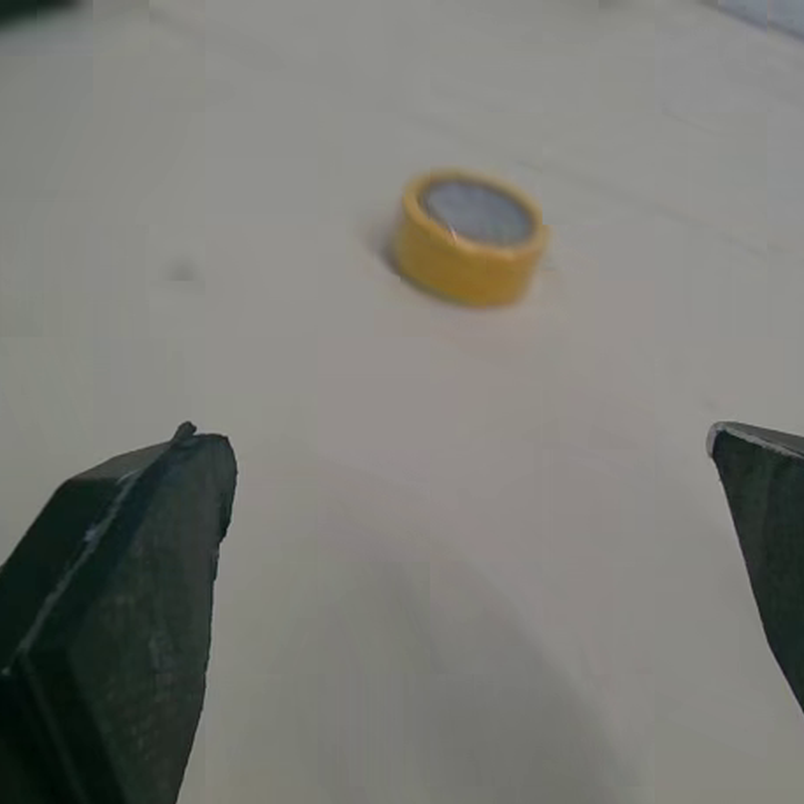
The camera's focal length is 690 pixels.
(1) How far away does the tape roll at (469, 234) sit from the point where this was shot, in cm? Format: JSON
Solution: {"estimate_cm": 20.6}
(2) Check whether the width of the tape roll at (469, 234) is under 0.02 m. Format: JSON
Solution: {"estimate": false}
